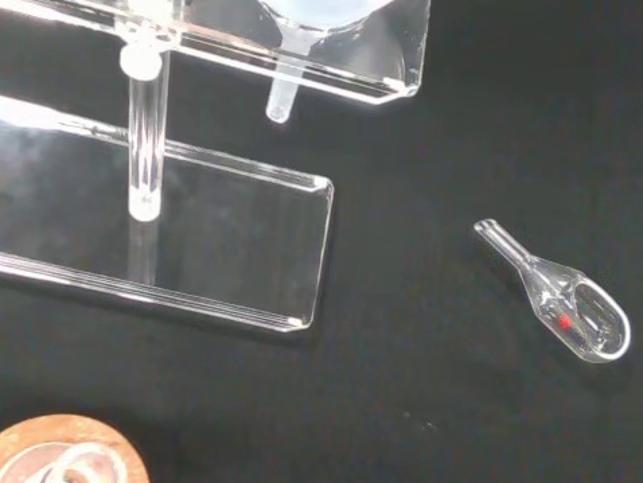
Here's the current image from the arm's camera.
camera-to-point (435, 302) distance = 0.463 meters.
point (24, 272) depth = 0.419 meters.
point (514, 306) depth value = 0.473 meters.
point (292, 291) z-depth = 0.447 meters.
